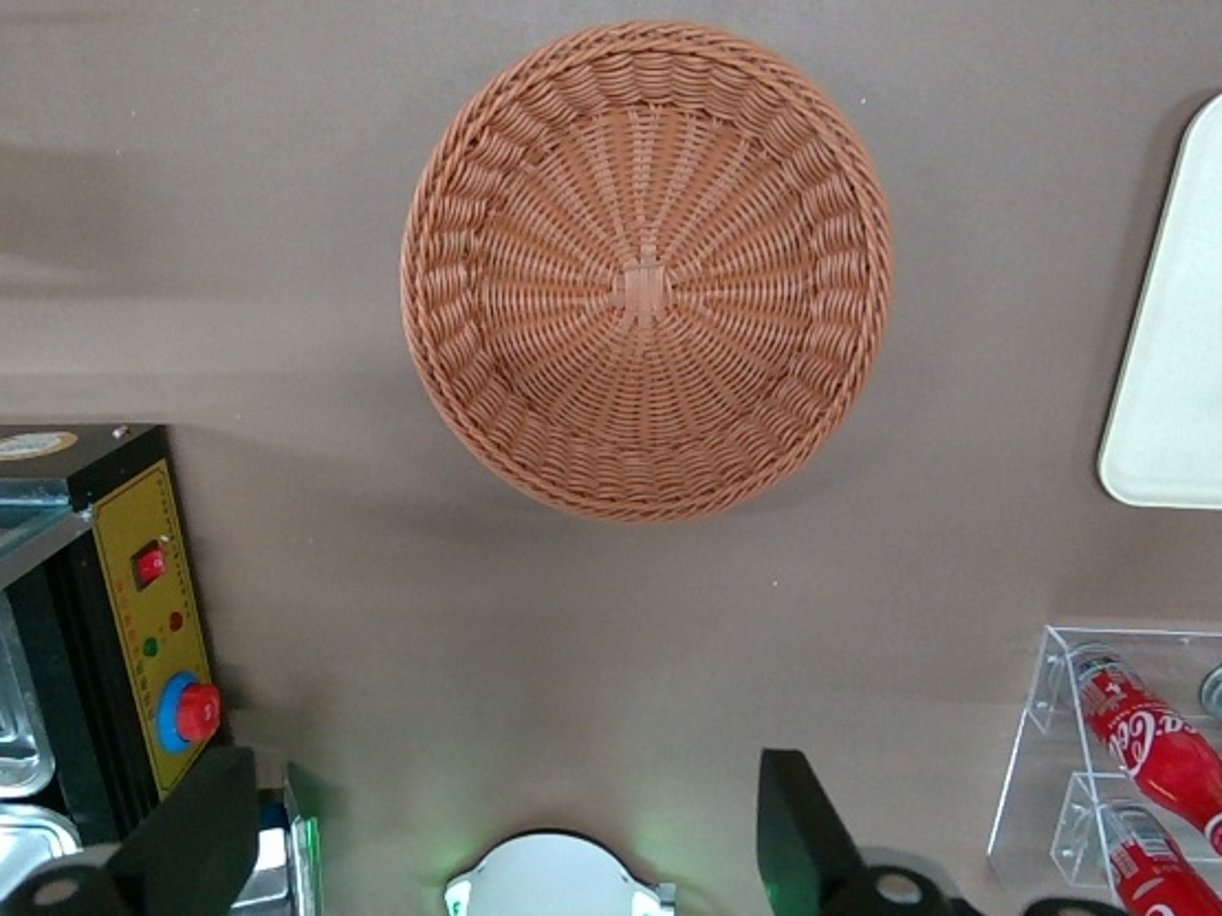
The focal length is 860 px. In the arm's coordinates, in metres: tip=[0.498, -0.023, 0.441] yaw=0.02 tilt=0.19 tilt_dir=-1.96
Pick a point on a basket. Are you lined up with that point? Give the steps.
Basket: pixel (648, 247)
Where the gripper would land: (604, 354)
Gap right in the image ≈ 0.027 m
Gap up in the image ≈ 0.069 m
Image right, in the arm's axes = (cos(yaw), sin(yaw)) = (cos(0.02), sin(0.02)) = (1.000, 0.020)
Image up, in the arm's axes = (-sin(yaw), cos(yaw)) = (-0.020, 1.000)
Move = gap right × image right + gap up × image up = 0.027 × (1.000, 0.020) + 0.069 × (-0.020, 1.000) = (0.026, 0.070) m
Target = tip + move = (0.498, -0.023) + (0.026, 0.070) = (0.524, 0.047) m
Distance to move = √(0.026² + 0.070²) = 0.075 m
Lined up (within 0.02 m)? 0.075 ≥ 0.02, so no
